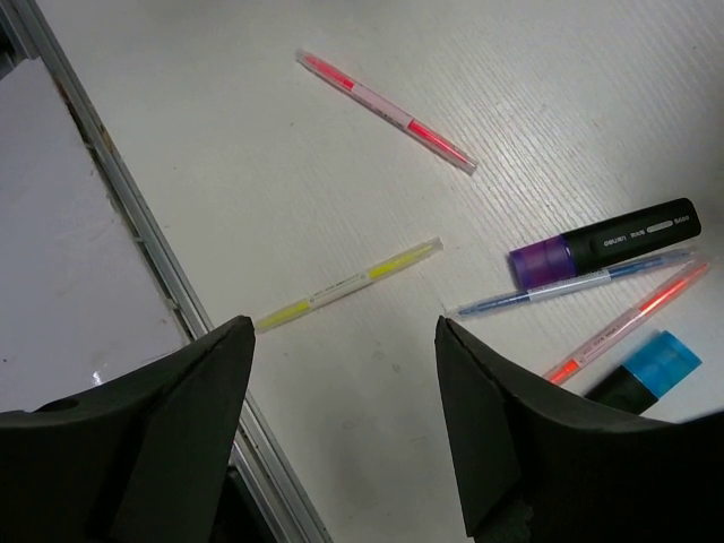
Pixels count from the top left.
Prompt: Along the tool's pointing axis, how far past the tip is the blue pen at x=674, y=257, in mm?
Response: 94 mm

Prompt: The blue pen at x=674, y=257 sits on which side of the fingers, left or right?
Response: Right

